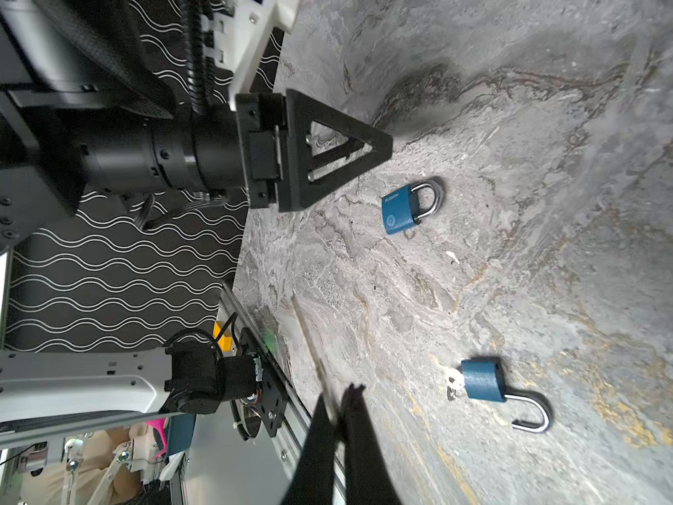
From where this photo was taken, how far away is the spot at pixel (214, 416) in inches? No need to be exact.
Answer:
25
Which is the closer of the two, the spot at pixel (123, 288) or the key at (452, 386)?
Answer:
key at (452, 386)
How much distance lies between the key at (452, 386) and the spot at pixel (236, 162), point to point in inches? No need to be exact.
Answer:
9
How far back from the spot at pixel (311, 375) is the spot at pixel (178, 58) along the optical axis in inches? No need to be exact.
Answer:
7
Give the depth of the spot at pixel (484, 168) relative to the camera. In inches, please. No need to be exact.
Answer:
9
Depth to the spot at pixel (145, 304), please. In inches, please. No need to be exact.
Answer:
25
